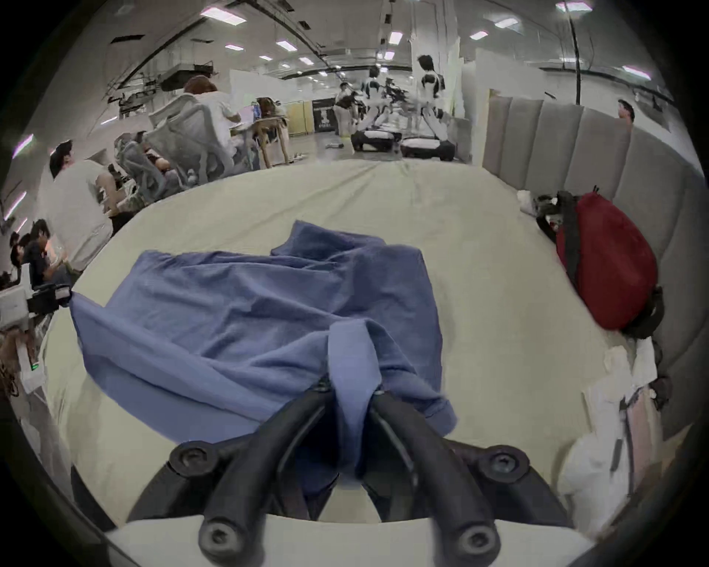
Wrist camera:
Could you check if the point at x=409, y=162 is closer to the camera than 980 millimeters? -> yep
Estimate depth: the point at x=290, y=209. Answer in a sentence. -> It's about 447 millimeters away.
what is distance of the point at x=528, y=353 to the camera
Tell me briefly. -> 176 millimeters.
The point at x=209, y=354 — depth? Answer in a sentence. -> The point at x=209, y=354 sits about 173 millimeters away.
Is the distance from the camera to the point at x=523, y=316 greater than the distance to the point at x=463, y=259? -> nope
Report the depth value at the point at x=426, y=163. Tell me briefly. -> Roughly 708 millimeters.
